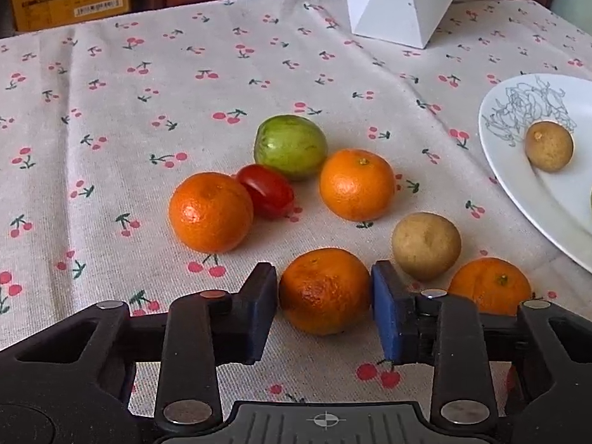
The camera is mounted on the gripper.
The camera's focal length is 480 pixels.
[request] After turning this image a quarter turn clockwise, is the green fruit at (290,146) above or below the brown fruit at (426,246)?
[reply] above
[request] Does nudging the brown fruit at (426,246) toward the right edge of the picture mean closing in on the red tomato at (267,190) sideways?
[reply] no
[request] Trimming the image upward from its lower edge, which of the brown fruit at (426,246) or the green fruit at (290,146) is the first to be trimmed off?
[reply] the brown fruit
